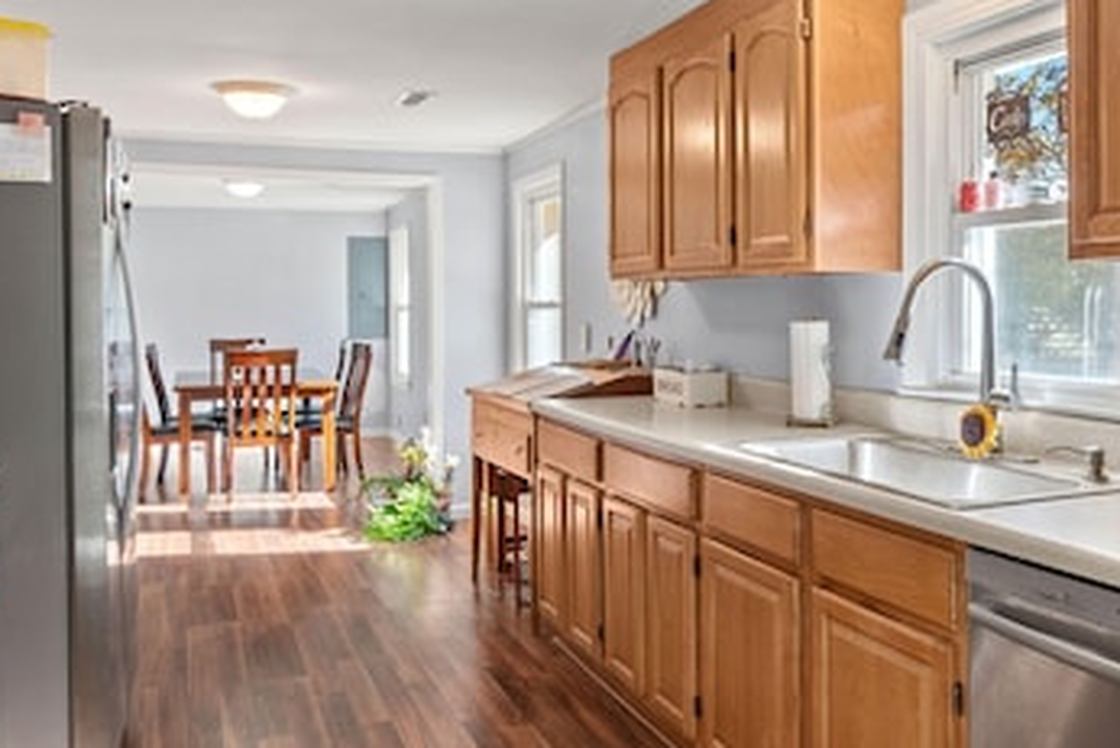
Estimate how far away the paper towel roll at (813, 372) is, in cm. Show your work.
Edge pixels: (810, 319), (812, 426)
True span ≈ 30.1 cm
Apparent span = √((812 - 810)² + (426 - 319)²) = 107 px
Focal length ≈ 1080 px
Distance from the camera = focal length × true span / apparent span = 1080 × 30.1 / 107 = 303.8 cm
